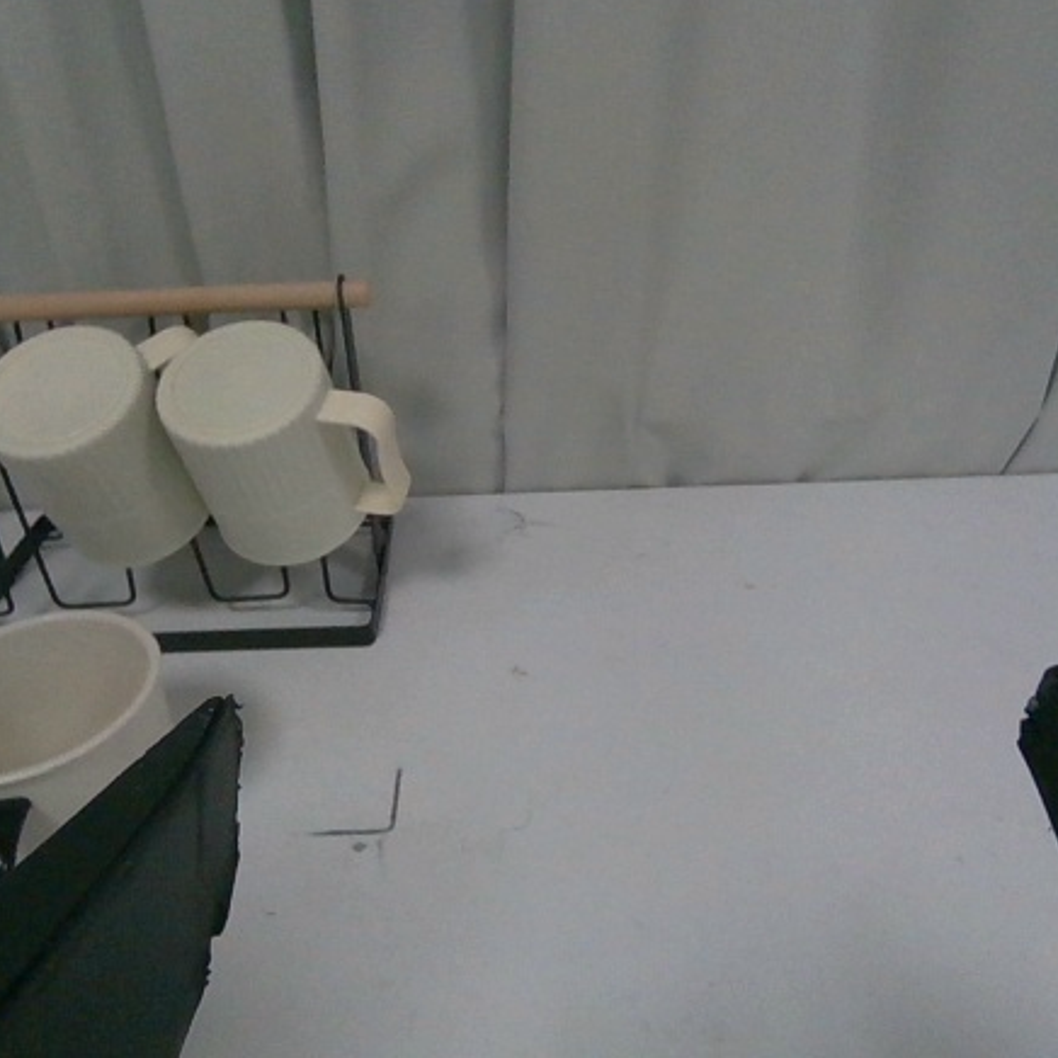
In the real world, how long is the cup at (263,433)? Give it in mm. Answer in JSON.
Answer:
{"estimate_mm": 117}
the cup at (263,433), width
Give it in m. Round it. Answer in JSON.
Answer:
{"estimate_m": 0.08}
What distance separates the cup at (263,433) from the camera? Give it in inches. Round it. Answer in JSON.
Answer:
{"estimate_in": 16}
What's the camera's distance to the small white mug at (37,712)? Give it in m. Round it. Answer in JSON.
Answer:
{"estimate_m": 0.41}
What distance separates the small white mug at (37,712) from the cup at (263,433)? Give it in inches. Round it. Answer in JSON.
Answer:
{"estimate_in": 6}
